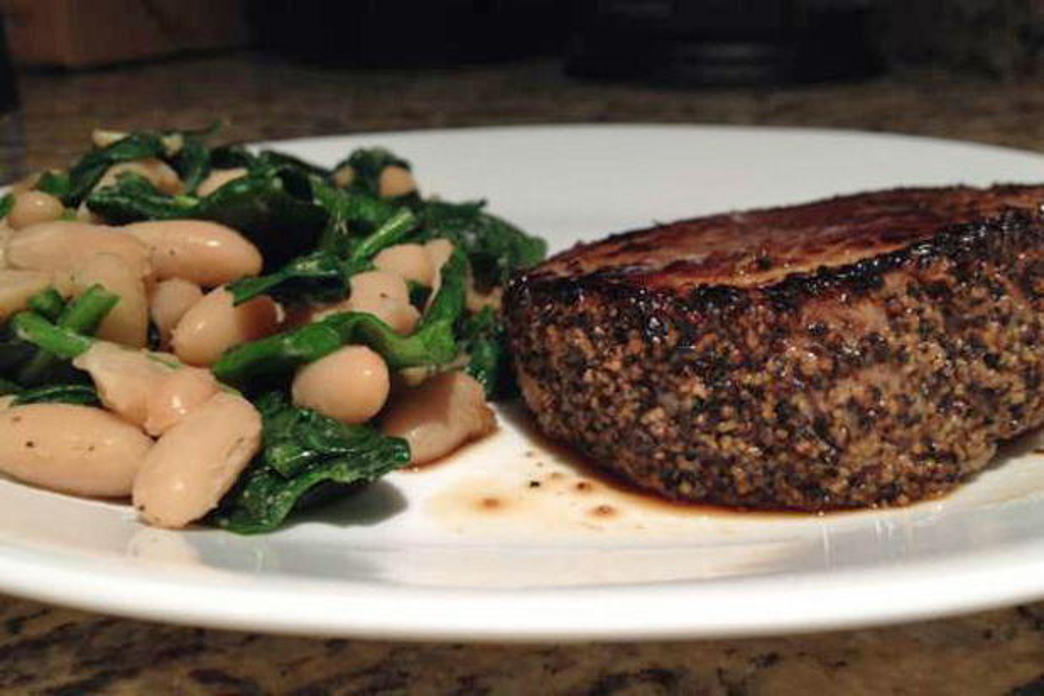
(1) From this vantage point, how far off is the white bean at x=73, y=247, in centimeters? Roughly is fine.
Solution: 26 cm
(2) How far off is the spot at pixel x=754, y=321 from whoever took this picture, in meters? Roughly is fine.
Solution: 0.24 m
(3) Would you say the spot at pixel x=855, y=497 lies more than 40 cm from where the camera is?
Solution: Nope
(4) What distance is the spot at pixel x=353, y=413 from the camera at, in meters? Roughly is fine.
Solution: 0.24 m
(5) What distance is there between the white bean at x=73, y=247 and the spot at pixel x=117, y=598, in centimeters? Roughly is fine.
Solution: 7 cm
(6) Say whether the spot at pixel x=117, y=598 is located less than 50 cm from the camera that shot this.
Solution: Yep
